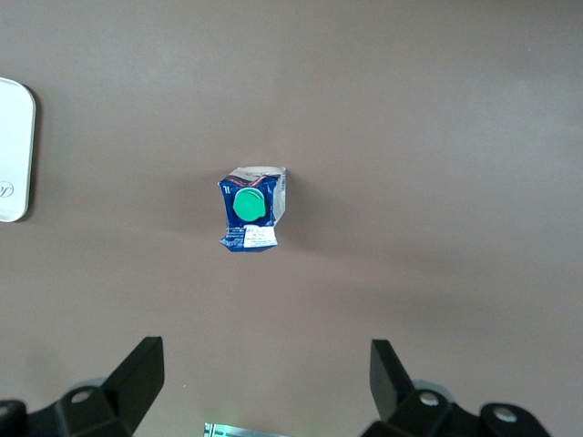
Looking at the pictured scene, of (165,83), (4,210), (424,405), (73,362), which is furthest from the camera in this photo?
(73,362)

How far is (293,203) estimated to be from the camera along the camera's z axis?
563mm

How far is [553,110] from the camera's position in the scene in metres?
0.526

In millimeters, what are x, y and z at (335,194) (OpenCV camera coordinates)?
(66, -40, 559)

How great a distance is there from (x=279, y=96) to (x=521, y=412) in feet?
1.635

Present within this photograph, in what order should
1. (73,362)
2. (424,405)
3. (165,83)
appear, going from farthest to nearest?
(73,362) > (165,83) > (424,405)

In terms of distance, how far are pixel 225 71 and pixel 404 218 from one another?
0.358 metres

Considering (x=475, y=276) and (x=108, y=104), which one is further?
(x=475, y=276)

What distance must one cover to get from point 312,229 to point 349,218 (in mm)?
61

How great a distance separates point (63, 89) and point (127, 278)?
311 mm

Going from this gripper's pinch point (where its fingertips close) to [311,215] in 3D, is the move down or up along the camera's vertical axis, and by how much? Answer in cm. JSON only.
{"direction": "up", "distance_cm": 6.7}

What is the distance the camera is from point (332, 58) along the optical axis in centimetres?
51.4

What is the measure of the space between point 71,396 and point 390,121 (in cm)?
51.9

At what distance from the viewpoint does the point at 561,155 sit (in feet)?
1.772

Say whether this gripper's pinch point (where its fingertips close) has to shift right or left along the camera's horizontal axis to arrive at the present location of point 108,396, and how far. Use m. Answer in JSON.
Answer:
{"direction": "left", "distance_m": 0.049}

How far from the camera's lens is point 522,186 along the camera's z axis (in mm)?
551

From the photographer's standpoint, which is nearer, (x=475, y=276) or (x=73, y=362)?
(x=475, y=276)

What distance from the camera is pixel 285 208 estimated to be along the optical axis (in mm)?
565

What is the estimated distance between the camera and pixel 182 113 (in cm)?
53.5

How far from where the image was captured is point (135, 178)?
0.558 meters

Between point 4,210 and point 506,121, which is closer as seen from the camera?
point 506,121

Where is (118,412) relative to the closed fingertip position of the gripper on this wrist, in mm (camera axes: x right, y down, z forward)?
(-46, 3, -50)

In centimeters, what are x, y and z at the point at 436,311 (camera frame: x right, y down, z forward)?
(24.5, 15.7, 60.1)

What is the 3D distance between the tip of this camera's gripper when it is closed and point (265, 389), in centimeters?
53.9

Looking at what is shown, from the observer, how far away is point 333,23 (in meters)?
0.504

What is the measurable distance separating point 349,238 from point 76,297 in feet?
1.573

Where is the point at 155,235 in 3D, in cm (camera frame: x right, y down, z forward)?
(-22.8, 2.5, 57.8)
